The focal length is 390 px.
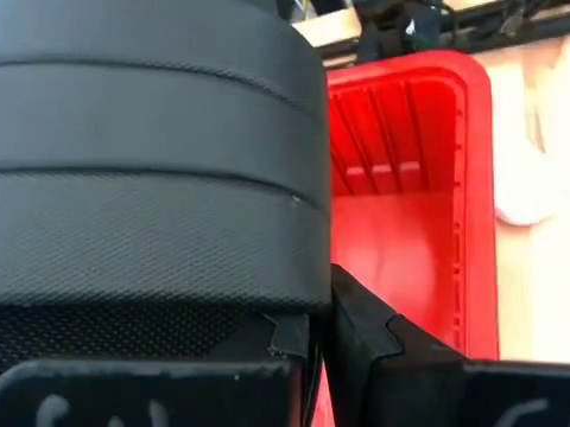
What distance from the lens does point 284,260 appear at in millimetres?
80

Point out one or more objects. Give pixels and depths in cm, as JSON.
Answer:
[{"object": "ribbed strap", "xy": [149, 231], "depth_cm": 7.3}]

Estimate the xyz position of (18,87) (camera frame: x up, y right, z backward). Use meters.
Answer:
(0.027, -0.056, -0.079)

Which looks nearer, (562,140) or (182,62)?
(182,62)

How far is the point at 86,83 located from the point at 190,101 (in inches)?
0.87

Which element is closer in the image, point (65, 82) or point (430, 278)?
point (65, 82)

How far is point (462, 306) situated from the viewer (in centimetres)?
23.5

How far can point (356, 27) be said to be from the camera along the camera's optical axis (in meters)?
0.687

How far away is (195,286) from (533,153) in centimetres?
50.1

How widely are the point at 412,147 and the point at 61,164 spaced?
41.0 centimetres

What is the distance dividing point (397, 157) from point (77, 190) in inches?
16.51

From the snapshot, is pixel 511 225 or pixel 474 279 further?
pixel 511 225

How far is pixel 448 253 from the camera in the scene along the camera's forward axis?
448mm

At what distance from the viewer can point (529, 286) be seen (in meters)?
0.398

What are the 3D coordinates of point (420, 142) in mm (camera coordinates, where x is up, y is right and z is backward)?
(77, 148, -423)

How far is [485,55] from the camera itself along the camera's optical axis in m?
0.556

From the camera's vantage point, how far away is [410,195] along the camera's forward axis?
1.629 feet

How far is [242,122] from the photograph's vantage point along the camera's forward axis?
0.085m
